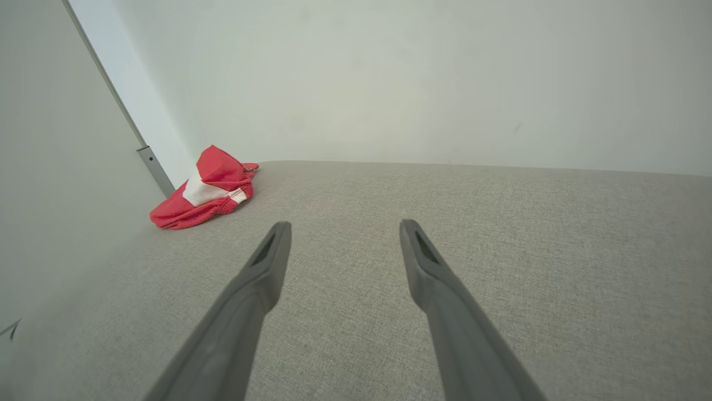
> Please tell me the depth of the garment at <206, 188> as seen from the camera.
37.6 centimetres, roughly.
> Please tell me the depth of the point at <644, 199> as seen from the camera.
23.7 centimetres, roughly.
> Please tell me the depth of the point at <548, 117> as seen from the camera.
45.4 centimetres, roughly.
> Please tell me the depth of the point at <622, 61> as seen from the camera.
37.1 centimetres, roughly.
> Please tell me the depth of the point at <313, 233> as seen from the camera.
29.2 centimetres, roughly.
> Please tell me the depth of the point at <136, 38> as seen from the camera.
89.0 centimetres, roughly.
